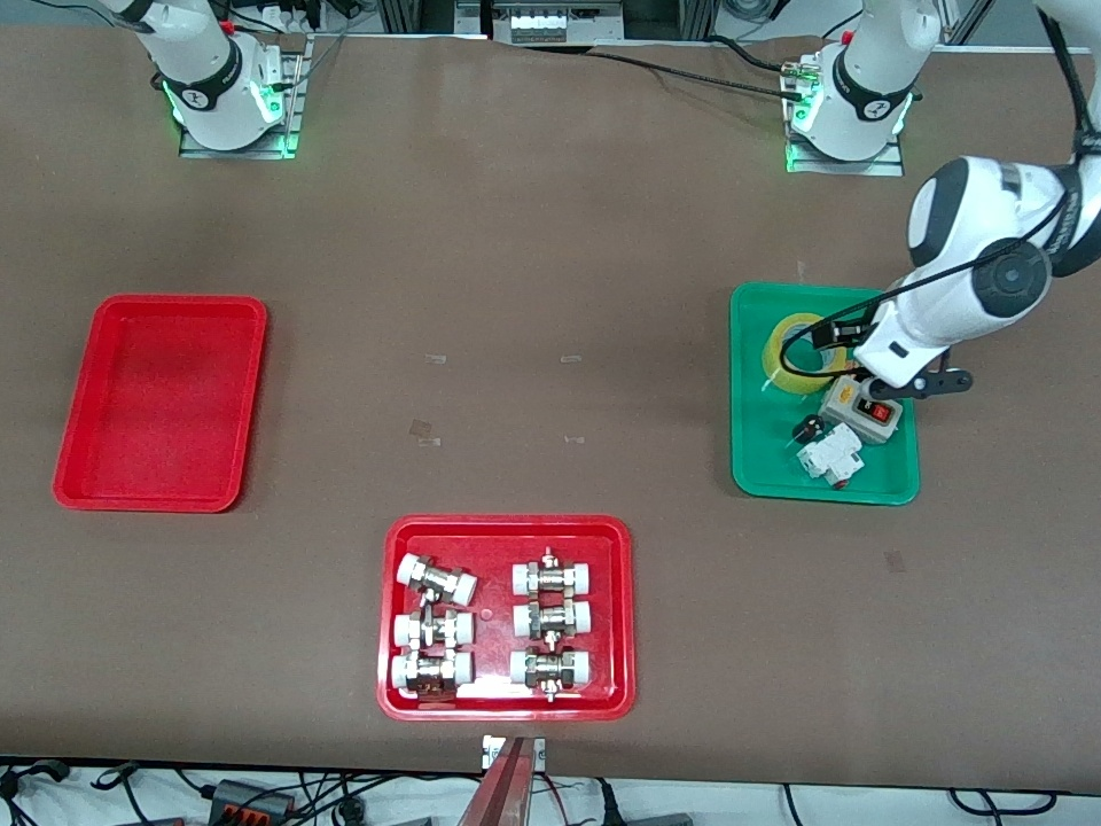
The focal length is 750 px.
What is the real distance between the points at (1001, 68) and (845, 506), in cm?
88.2
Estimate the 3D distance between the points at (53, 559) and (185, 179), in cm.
63.6
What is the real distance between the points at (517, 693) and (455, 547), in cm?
21.1
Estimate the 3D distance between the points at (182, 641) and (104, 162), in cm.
82.0
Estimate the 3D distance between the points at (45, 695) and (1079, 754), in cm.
135.4
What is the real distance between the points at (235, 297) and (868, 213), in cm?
102.6
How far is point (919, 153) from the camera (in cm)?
126.5
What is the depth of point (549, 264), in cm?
120.1
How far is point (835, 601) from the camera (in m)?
1.026
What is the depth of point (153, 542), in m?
1.057
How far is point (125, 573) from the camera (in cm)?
104.2
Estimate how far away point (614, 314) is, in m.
1.169
